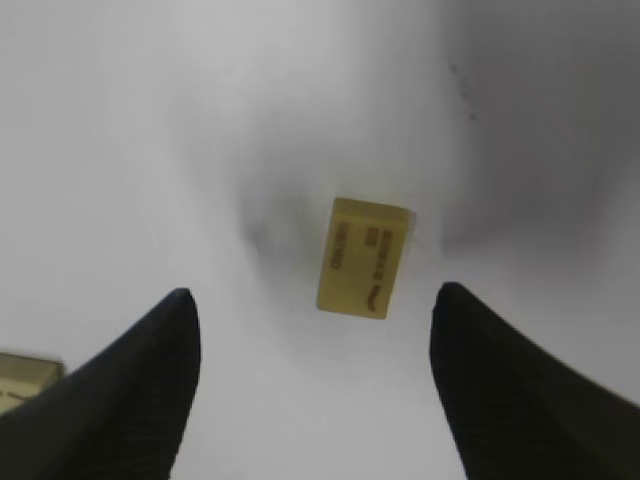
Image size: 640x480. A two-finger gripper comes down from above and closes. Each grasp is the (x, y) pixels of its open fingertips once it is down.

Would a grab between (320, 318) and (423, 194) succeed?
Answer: Yes

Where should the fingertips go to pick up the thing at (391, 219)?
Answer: [[284, 241], [433, 265]]

